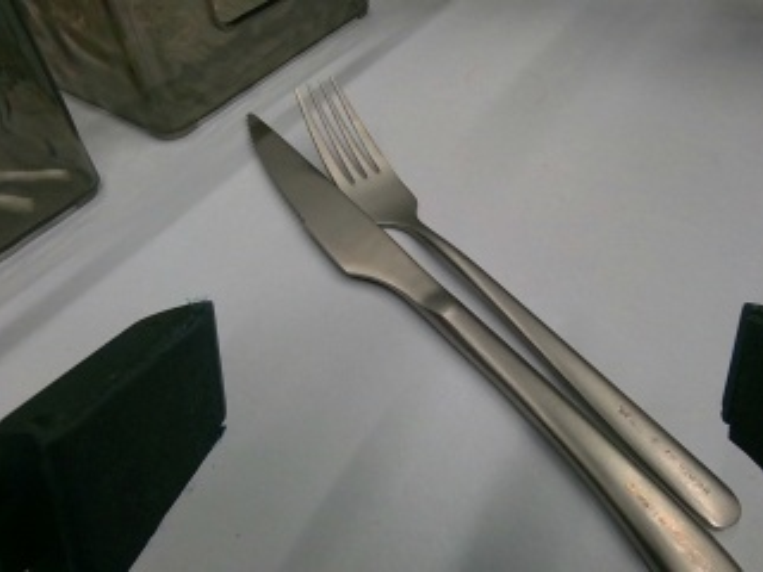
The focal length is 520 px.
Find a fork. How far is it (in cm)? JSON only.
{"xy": [358, 168], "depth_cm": 20.6}
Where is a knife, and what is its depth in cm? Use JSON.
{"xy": [673, 542], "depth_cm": 12.6}
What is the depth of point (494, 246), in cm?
18.7
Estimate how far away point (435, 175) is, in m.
0.209
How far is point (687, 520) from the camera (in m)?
0.129
